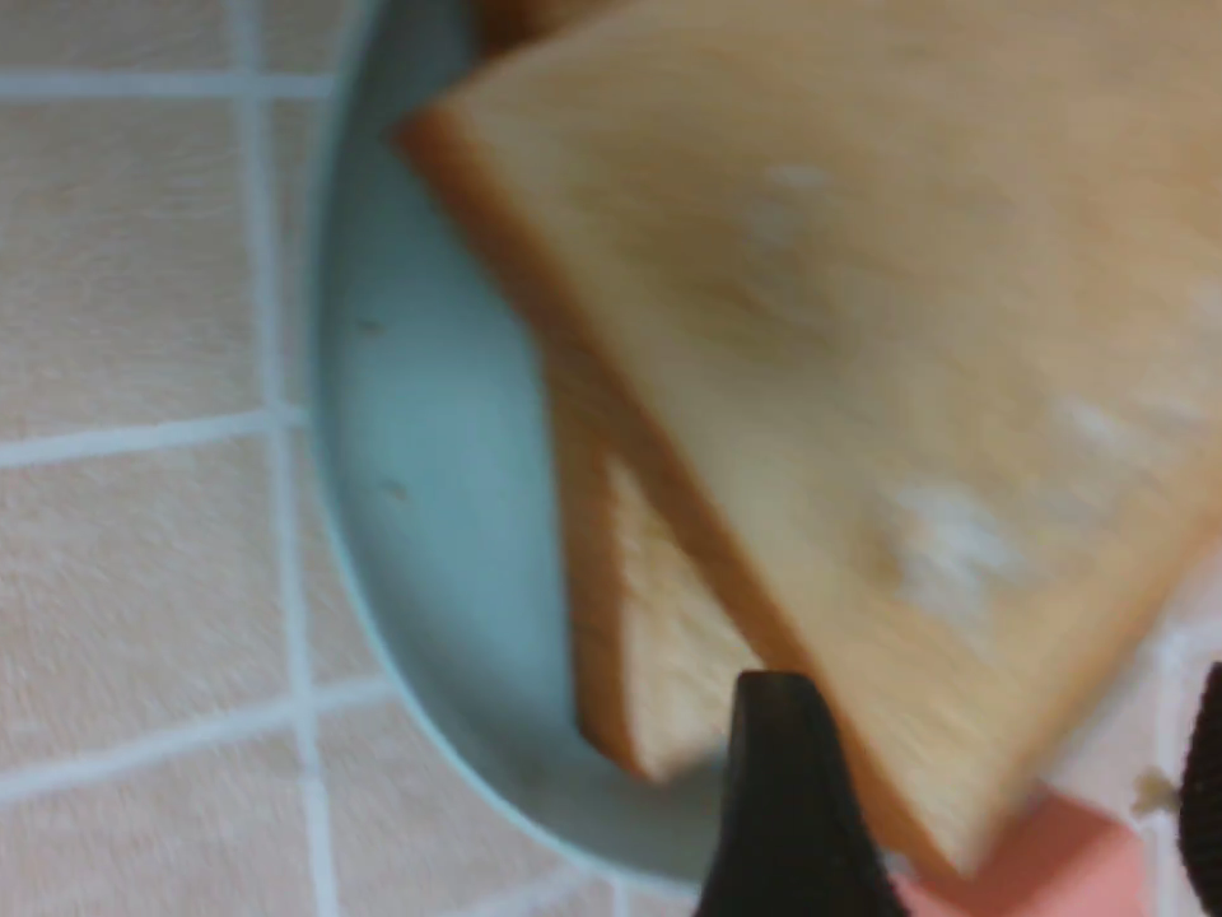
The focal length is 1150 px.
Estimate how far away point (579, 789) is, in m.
0.17
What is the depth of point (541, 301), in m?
0.13
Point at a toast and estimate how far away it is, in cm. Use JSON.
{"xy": [929, 243], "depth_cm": 14.4}
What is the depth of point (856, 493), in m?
0.14
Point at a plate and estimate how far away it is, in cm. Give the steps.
Position in the image: (425, 383)
Edge pixels: (337, 88), (590, 859)
Size in pixels = √((590 - 337)² + (859 - 88)²) = 811 px
Physical size ≈ 10.7 cm
Distance from the camera = focal length · physical size / size in pixels = 1150 · 10.7 / 811 = 15.2 cm
